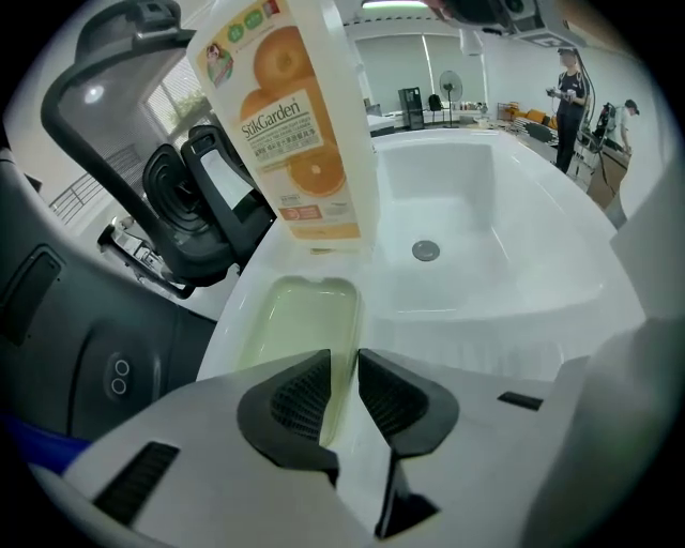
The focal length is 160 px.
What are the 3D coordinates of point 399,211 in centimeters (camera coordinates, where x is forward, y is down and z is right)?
(39.1, -16.0, 14.9)

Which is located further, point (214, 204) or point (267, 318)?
point (214, 204)

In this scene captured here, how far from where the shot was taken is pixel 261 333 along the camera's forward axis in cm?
13.6

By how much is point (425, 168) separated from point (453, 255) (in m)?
0.223

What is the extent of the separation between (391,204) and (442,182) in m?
0.147

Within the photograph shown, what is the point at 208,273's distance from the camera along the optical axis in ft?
1.227

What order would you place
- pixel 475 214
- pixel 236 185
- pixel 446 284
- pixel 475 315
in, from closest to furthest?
pixel 475 315 → pixel 446 284 → pixel 475 214 → pixel 236 185

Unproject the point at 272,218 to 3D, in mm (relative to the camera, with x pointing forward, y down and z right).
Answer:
(522, -189, -243)

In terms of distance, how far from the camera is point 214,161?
0.300 meters

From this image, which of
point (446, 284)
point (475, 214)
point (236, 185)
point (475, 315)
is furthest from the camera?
point (236, 185)

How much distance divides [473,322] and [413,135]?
441mm

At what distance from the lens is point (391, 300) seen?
299 millimetres

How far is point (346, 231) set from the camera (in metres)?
0.143

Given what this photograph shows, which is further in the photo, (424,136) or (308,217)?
(424,136)

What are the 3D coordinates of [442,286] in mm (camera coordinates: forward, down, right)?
(278, 26, 191)

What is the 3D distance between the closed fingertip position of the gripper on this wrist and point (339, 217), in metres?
0.105

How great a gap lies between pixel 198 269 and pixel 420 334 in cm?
54.2

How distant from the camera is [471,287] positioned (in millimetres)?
257

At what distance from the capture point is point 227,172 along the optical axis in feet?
1.127

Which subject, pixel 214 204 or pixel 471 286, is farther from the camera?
pixel 214 204

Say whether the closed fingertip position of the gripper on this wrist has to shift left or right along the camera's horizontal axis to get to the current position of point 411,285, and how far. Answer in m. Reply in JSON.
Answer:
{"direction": "right", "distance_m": 0.127}

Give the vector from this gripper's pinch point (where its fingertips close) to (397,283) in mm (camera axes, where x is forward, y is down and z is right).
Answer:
(200, -33, 102)

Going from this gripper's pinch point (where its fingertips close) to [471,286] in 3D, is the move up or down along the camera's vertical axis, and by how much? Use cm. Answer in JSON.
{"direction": "up", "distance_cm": 2.8}

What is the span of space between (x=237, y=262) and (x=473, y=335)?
589 millimetres

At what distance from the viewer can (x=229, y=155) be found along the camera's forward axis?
1.105 feet

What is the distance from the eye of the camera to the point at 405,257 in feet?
1.084

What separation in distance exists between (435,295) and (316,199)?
0.266m
